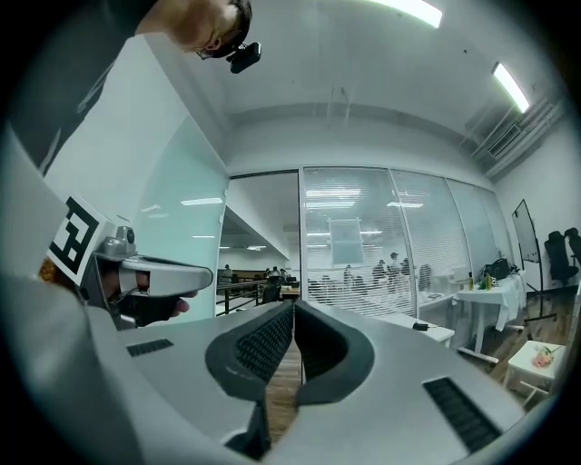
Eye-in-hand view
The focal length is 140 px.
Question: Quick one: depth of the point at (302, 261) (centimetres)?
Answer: It's roughly 123 centimeters from the lens.

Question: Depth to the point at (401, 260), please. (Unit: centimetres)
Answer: Roughly 114 centimeters from the viewpoint.

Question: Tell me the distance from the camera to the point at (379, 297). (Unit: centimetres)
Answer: The point at (379, 297) sits about 108 centimeters away.

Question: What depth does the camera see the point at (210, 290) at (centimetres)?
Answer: 120 centimeters or so.

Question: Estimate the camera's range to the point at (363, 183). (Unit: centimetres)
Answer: Roughly 139 centimeters.

